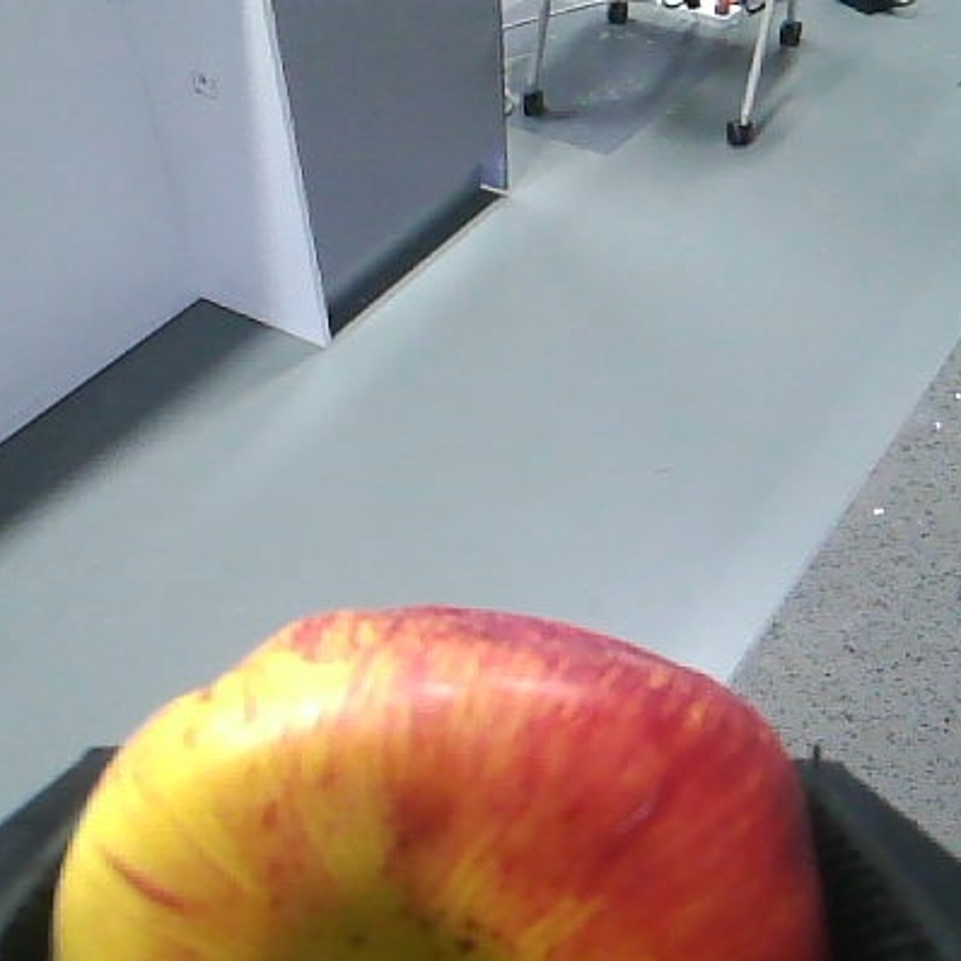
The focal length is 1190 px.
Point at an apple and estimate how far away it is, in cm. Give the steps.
Pixel: (450, 882)
Opposite edges: (59, 883), (817, 883)
Apparent size = 817 − 59 = 758 px
Actual size ≈ 5.9 cm
Depth = focal length × actual size ÷ apparent size = 1190 × 5.9 ÷ 758 = 9.3 cm
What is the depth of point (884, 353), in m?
2.10
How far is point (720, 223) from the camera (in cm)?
242.7
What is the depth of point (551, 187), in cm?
256.3
